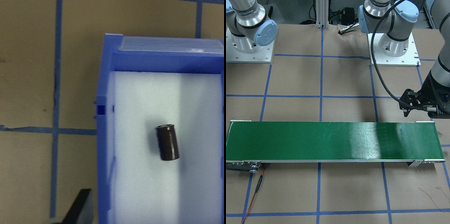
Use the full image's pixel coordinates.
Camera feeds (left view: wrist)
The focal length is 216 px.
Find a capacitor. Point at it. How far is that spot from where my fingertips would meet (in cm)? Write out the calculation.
Where the fingertips would meet: pixel (156, 191), depth ≈ 16.0 cm
Capacitor: pixel (167, 143), depth ≈ 33.4 cm
Forward = object depth - fingertip depth = 33.4 - 16.0 = 17.4 cm
Right of the fingertips ≈ 2.8 cm
Down from the fingertips ≈ -0.9 cm
Straight-line distance = √(forward² + right² + down²) = √(17.4² + 2.8² + (-0.9)²) = 17.6 cm
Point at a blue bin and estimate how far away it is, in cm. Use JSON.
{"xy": [103, 121], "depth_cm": 24.6}
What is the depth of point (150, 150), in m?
0.36
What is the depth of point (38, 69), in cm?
35.0
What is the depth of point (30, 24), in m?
0.35
